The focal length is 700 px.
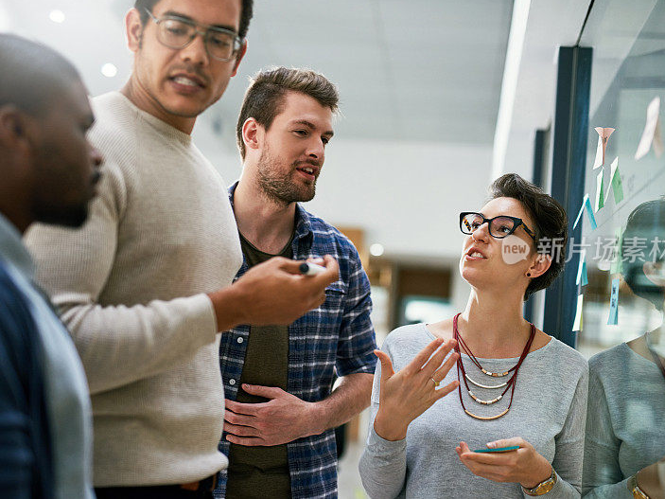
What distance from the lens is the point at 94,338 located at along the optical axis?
0.79m

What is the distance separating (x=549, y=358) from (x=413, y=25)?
2.79 meters

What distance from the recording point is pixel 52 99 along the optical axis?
717mm

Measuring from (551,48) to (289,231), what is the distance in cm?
163

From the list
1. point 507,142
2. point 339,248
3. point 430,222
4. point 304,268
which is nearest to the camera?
point 304,268

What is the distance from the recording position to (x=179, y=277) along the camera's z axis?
920mm

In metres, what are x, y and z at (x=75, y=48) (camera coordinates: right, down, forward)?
(-0.75, -0.59, 2.04)

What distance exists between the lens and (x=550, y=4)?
2450 millimetres

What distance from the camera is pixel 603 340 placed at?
1689 mm

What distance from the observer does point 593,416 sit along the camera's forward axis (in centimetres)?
160

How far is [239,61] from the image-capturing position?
1013 millimetres

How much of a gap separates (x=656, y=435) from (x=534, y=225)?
0.49 meters

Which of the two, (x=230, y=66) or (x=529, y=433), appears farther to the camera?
(x=529, y=433)

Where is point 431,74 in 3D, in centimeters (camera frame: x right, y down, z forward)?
(65, -115, 460)

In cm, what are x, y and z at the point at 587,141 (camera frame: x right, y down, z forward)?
(79, -33, 217)

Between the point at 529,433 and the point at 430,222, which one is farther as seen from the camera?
the point at 430,222

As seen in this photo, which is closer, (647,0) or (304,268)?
(304,268)

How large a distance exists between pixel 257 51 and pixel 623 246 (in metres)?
3.15

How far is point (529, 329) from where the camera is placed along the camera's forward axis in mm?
1564

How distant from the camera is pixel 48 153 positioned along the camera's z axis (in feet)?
2.32

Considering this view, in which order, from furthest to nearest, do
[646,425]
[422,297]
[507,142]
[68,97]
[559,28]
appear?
1. [422,297]
2. [507,142]
3. [559,28]
4. [646,425]
5. [68,97]

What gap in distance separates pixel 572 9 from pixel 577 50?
0.30 m

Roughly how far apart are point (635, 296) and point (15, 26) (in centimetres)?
129
